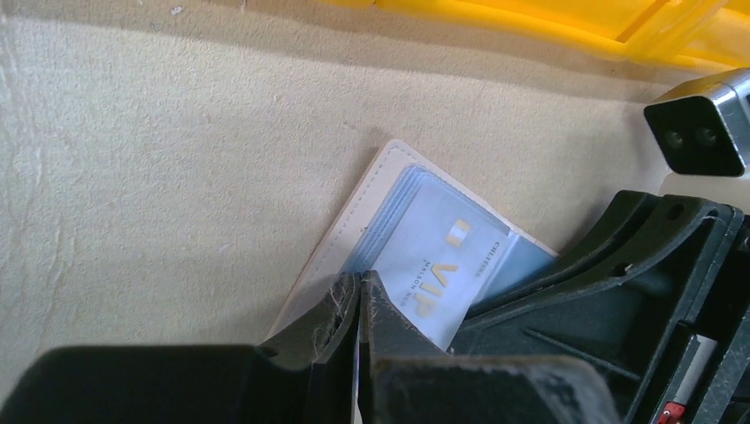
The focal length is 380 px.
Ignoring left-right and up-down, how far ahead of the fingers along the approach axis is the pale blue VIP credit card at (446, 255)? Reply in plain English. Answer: 16 mm.
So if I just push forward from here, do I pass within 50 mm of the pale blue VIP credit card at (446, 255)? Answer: Yes
